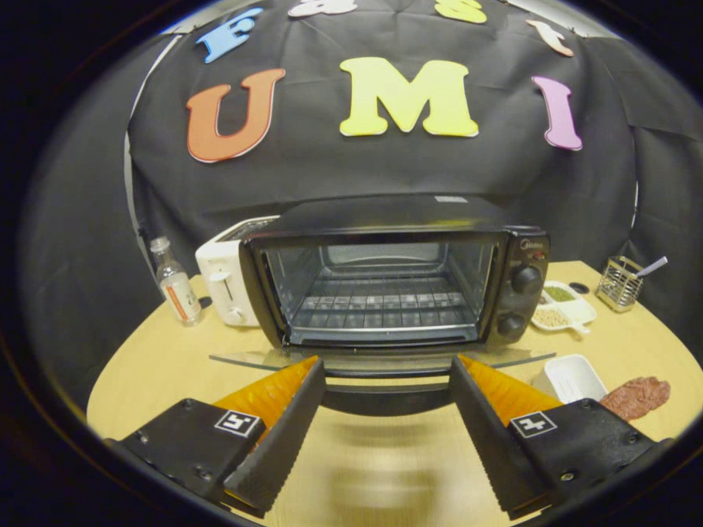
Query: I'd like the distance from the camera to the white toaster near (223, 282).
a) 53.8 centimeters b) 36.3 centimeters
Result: b
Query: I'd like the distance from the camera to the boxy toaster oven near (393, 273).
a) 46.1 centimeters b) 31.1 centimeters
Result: a
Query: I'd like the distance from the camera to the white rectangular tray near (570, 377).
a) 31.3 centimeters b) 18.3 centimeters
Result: b
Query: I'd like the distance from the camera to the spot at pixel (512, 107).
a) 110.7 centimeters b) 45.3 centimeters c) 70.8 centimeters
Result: b
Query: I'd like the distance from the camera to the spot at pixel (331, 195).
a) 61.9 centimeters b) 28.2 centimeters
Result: a
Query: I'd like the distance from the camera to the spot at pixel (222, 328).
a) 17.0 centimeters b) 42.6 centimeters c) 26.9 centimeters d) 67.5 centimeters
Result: b
